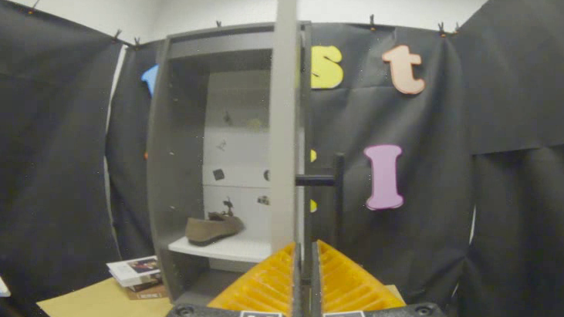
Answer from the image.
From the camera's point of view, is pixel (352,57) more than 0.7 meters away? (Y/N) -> Y
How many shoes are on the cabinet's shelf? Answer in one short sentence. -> There is one shoe on the shelf.
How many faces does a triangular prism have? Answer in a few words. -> Five faces
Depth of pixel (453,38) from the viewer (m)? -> Close to 0.826 meters.
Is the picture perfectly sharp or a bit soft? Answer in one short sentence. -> The picture is a bit soft, with fine details slightly blurred.
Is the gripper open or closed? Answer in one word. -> Closed
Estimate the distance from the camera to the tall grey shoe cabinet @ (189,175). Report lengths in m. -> That's 0.740 meters.
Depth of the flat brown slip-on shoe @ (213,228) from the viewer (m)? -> The flat brown slip-on shoe @ (213,228) sits about 0.630 meters away.
